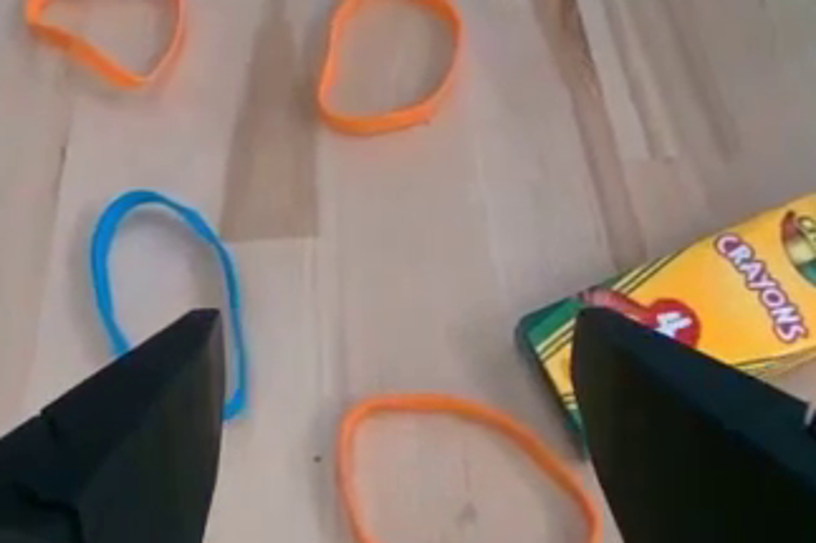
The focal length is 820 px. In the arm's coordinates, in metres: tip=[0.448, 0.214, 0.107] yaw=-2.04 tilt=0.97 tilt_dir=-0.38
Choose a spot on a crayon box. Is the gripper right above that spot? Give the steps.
Crayon box: at (779, 289)
Where the gripper would land: (435, 526)
Error right in the picture: about 0.093 m
Error up in the picture: about 0.055 m
Picture right, in the arm's axes = (cos(yaw), sin(yaw)) = (cos(-2.04), sin(-2.04)) = (-0.452, -0.892)
Picture up, in the arm's axes = (-sin(yaw), cos(yaw)) = (0.892, -0.452)
Move = error right * picture right + error up * picture up = 0.093 * (-0.452, -0.892) + 0.055 * (0.892, -0.452) = (0.007, -0.108) m
Target = tip + move = (0.448, 0.214) + (0.007, -0.108) = (0.455, 0.106) m
Length of the move = sqrt(0.007^2 + (-0.108)^2) = 0.108 m
Lined up (within 0.02 m)? 0.108 >= 0.02, so no
